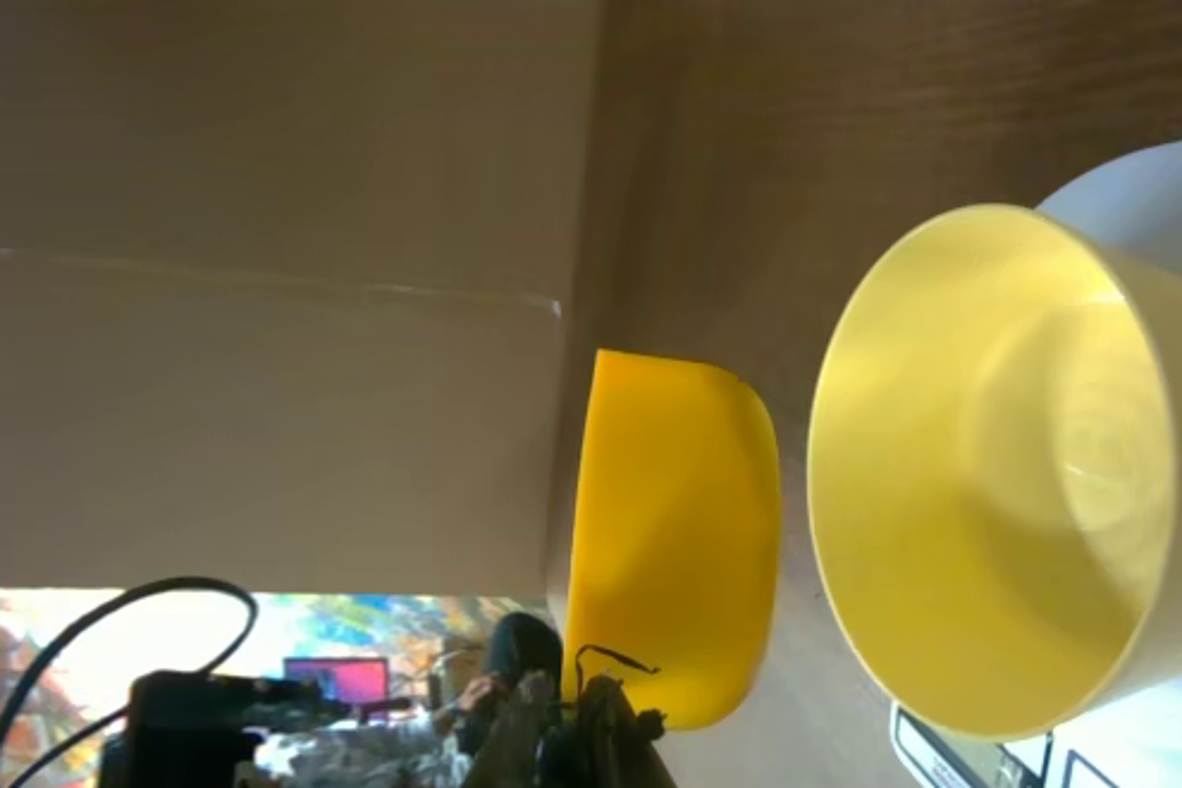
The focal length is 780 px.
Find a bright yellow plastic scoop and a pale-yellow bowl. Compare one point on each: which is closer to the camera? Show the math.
Bright yellow plastic scoop: at (676, 505), depth ≈ 10.9 cm
Pale-yellow bowl: at (1059, 485), depth ≈ 19.8 cm
Comparison: 10.9 < 19.8
Closer: bright yellow plastic scoop
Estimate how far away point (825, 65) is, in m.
0.40
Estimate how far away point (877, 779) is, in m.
0.33
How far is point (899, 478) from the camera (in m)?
0.23
